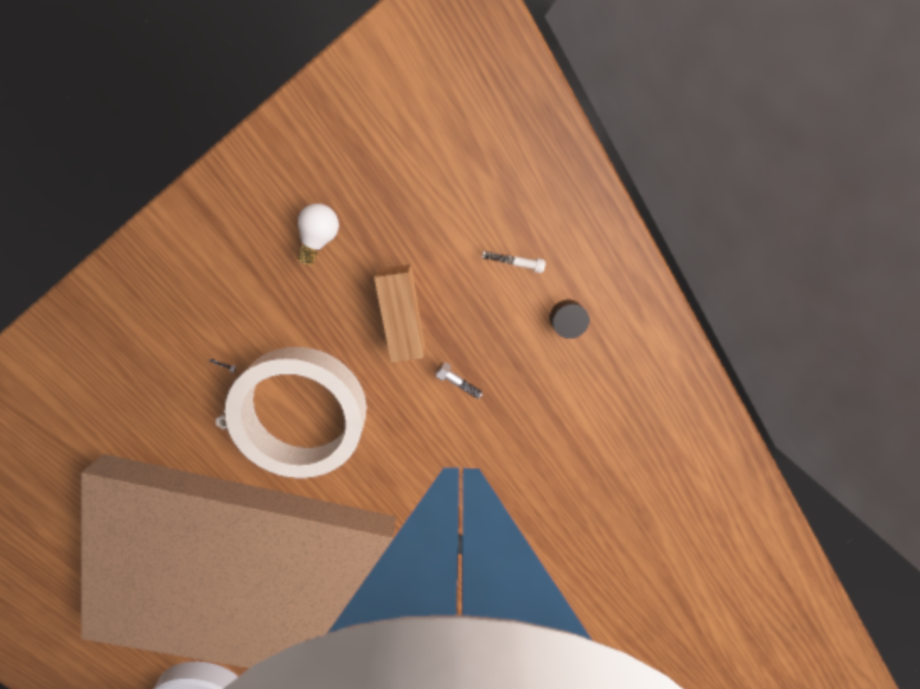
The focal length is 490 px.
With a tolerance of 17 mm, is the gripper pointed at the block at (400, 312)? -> No.
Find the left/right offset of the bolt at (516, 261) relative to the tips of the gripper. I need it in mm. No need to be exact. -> Right by 35 mm.
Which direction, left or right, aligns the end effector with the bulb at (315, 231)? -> Left.
